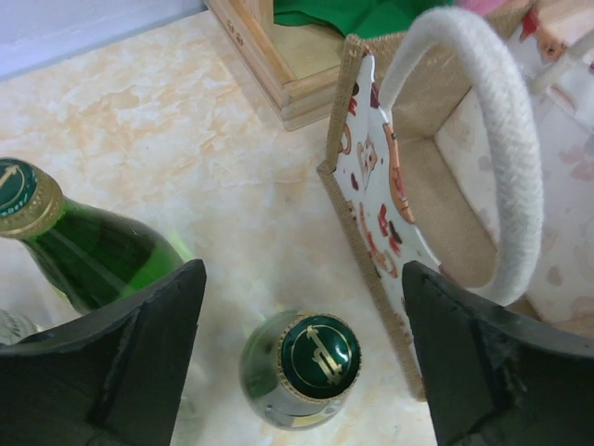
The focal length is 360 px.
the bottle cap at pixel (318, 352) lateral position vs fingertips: Right by 0.2in.
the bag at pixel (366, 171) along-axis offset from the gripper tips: 3.9in.
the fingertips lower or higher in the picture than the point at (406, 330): Higher.
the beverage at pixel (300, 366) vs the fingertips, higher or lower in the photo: Lower.
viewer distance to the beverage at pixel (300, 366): 4.3in.
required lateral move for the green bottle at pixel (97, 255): Left.
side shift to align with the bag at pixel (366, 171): Right by 1.6in.
